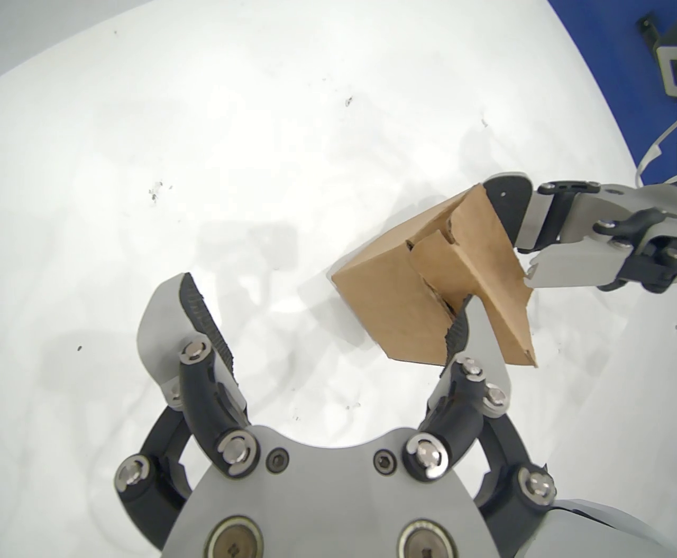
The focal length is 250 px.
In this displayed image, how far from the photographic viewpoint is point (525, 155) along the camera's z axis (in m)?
0.285

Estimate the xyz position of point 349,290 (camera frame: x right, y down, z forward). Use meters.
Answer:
(0.016, 0.004, 0.195)

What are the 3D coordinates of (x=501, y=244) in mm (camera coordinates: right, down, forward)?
(106, -25, 152)

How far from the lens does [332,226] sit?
0.210m

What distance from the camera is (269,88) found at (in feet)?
0.654

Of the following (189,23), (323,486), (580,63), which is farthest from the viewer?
(580,63)

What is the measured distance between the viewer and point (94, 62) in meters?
0.161

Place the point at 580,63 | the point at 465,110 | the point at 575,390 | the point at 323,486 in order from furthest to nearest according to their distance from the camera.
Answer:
the point at 580,63, the point at 575,390, the point at 465,110, the point at 323,486

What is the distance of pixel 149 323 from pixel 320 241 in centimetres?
14.6

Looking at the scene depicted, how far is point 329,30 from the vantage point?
21.7 centimetres

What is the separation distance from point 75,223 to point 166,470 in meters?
0.174

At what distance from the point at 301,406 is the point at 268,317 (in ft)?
0.242

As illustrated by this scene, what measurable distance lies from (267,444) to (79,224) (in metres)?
0.193

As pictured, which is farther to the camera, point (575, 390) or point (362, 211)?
point (575, 390)

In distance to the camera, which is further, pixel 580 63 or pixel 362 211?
pixel 580 63

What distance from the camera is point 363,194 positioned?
8.65 inches

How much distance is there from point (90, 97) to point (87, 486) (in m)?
0.266

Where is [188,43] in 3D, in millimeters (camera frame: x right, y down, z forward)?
(-110, -188, 181)

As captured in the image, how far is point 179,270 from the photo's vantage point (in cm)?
17.4

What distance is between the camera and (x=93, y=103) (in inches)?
6.33

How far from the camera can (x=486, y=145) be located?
10.48 inches

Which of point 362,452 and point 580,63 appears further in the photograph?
point 580,63

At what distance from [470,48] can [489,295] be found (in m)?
0.320
